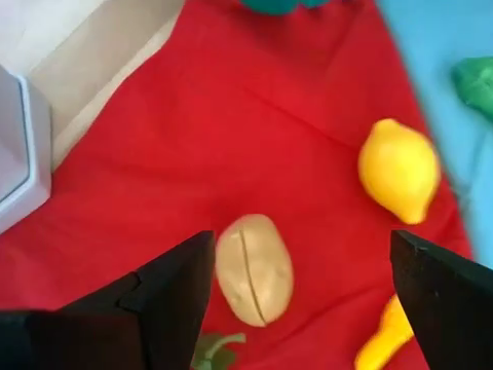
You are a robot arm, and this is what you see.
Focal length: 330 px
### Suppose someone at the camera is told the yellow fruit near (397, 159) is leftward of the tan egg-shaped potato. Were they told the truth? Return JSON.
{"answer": "no"}

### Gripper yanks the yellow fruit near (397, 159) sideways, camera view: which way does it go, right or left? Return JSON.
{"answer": "left"}

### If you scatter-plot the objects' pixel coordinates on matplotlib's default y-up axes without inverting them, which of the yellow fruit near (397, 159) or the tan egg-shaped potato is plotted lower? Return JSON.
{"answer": "the yellow fruit"}

